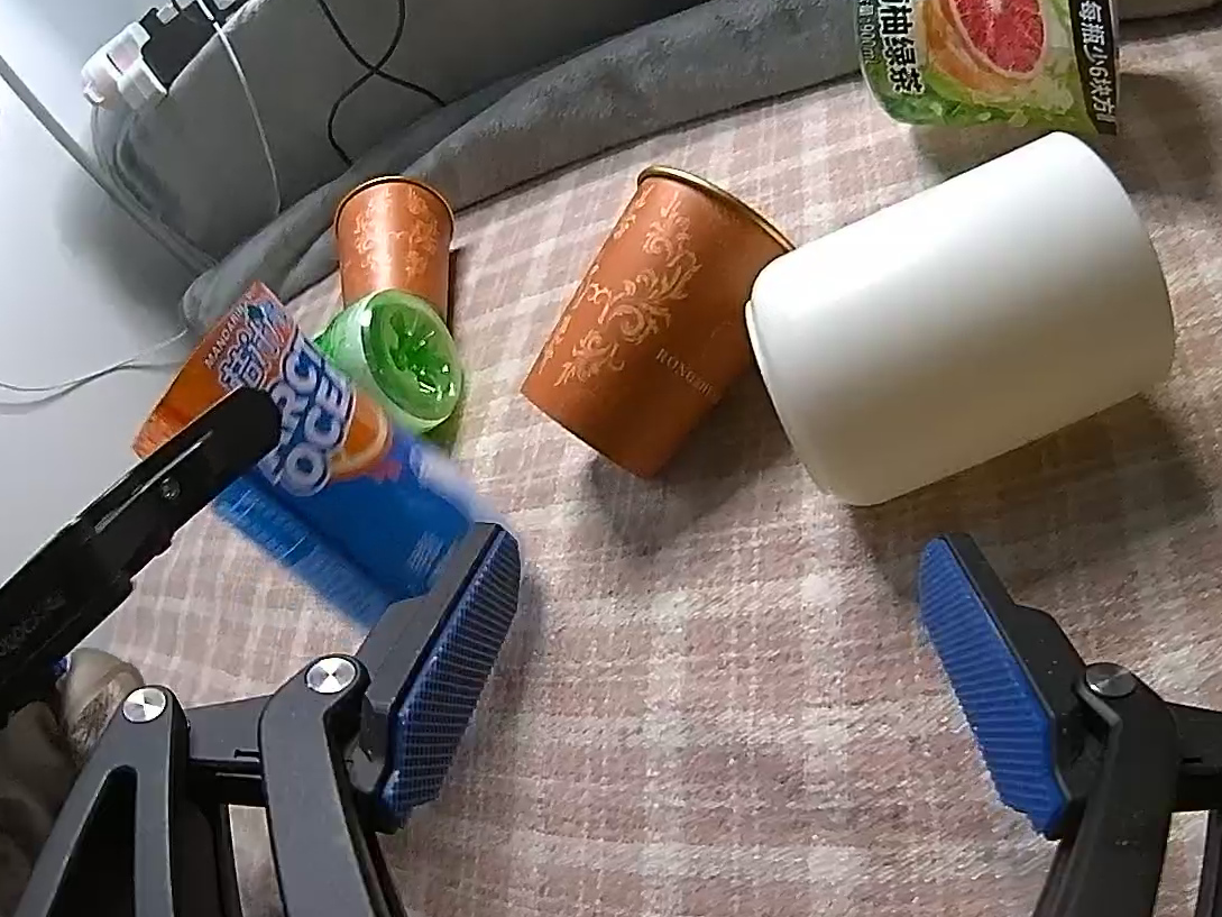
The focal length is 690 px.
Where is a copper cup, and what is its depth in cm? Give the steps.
Location: (650, 342)
Edges: (593, 447), (735, 197)
Size in pixels = √((735 - 593)² + (447 - 197)²) = 288 px
Actual size ≈ 8.5 cm
Distance = focal length · actual size / size in pixels = 690 · 8.5 / 288 = 20.4 cm
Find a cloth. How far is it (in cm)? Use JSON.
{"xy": [718, 828], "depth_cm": 15.5}
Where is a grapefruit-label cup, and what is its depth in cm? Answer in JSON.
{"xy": [974, 23], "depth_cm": 20.5}
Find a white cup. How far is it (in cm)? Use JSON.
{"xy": [992, 306], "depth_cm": 14.2}
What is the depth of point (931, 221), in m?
0.155
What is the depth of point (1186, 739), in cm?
6.2
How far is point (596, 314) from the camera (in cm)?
20.4
